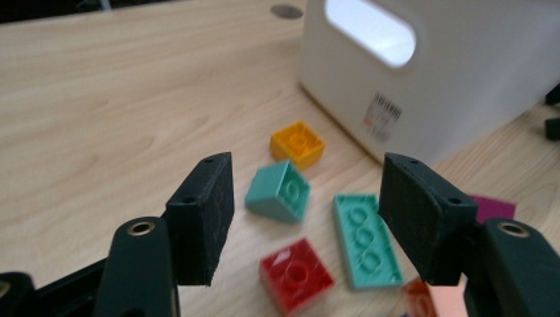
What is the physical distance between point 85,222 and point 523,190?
0.35m

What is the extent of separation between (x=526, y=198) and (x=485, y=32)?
18.0 cm

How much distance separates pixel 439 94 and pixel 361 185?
9.0 centimetres

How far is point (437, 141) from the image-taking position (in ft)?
0.66

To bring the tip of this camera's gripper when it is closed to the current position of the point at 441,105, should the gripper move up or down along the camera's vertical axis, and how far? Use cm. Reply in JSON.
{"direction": "up", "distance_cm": 4.1}

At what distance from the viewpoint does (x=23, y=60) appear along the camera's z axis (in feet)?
0.92

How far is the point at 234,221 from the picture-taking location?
0.20 m

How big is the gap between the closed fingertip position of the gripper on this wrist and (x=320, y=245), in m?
0.10

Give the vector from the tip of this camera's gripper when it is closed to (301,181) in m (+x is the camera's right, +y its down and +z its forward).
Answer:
(0.006, 0.009, 0.095)

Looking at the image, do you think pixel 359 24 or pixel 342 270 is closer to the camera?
pixel 342 270

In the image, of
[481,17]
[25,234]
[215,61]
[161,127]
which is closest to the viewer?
[481,17]

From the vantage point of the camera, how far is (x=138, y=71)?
11.50 inches

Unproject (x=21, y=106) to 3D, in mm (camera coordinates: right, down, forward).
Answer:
(-220, -45, 242)

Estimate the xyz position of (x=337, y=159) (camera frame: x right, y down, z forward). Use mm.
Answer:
(49, 0, 248)

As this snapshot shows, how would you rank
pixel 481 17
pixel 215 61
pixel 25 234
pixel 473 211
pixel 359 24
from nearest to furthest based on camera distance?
pixel 473 211 < pixel 481 17 < pixel 25 234 < pixel 359 24 < pixel 215 61

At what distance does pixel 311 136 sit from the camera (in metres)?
0.23

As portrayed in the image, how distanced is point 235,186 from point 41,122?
0.17 meters

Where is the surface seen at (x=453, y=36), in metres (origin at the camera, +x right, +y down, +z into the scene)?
(0.092, -0.065, 0.151)

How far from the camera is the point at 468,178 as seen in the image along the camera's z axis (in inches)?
9.90

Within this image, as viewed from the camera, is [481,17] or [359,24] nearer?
[481,17]

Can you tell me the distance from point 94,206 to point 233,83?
0.17m

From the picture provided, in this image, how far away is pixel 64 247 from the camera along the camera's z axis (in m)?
0.17

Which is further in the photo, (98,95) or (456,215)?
(98,95)

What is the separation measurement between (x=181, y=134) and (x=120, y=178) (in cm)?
6.0

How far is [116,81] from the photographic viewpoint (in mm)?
278

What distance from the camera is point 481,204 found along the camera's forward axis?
0.20 m

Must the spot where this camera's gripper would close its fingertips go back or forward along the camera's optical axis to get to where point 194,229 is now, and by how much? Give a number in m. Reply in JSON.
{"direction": "back", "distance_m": 0.044}
